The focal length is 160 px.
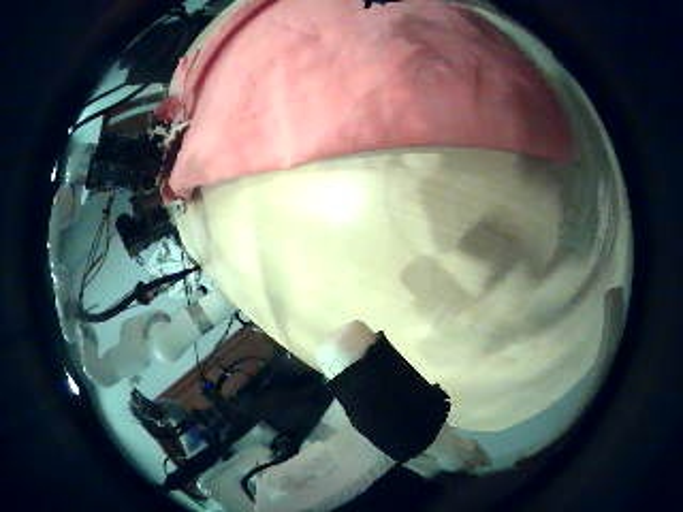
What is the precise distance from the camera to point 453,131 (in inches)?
2.00

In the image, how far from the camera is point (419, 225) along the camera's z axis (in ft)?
0.259

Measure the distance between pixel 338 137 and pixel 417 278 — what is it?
9.5cm

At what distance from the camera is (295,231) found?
12.9 centimetres

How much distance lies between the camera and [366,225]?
95 mm

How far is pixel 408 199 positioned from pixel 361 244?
0.132 feet

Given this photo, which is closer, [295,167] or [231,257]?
[295,167]

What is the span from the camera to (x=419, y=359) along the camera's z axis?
12.0 cm

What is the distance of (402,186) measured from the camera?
0.075 metres

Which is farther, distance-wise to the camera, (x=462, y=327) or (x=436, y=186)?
(x=462, y=327)

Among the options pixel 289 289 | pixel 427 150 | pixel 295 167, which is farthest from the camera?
pixel 289 289

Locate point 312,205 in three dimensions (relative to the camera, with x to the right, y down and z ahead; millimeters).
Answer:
(-16, -32, 109)

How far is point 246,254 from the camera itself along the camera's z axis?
19.6 cm

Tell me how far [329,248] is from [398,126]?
87 millimetres

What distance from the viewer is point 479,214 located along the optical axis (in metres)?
0.060

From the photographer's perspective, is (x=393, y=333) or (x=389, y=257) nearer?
(x=389, y=257)

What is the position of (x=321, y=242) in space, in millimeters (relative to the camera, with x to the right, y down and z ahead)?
(-11, -7, 119)

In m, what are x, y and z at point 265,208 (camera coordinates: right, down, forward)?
(-0.064, -0.039, 0.136)

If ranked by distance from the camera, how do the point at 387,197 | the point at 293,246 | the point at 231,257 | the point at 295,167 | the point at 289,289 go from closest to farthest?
1. the point at 387,197
2. the point at 295,167
3. the point at 293,246
4. the point at 289,289
5. the point at 231,257

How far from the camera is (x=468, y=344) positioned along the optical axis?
88 millimetres

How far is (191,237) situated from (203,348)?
166.0 centimetres

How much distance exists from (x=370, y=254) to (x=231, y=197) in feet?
0.552
